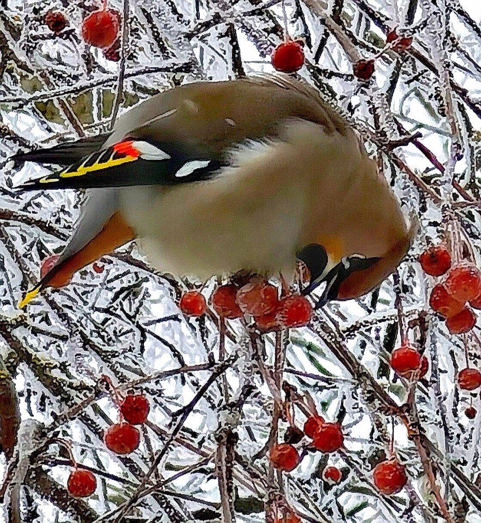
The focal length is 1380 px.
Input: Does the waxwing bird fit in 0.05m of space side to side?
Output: no
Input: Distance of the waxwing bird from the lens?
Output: 0.521m
